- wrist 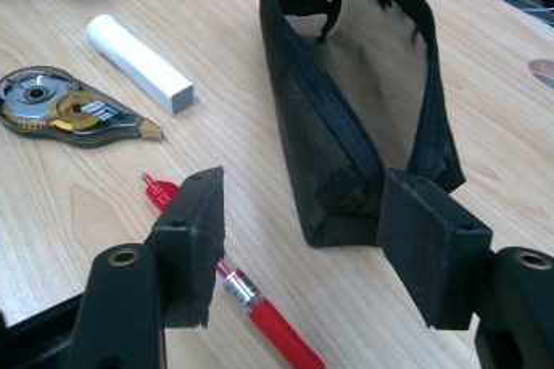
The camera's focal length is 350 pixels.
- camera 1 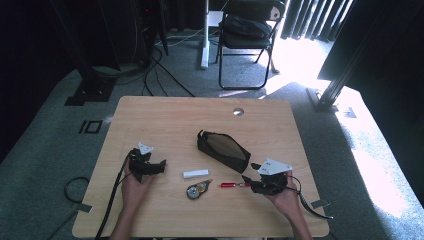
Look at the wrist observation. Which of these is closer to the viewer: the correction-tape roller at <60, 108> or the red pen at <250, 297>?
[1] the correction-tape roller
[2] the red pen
2
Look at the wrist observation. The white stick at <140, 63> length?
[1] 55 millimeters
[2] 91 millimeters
2
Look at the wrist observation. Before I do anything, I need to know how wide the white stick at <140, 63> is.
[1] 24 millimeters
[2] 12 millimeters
1
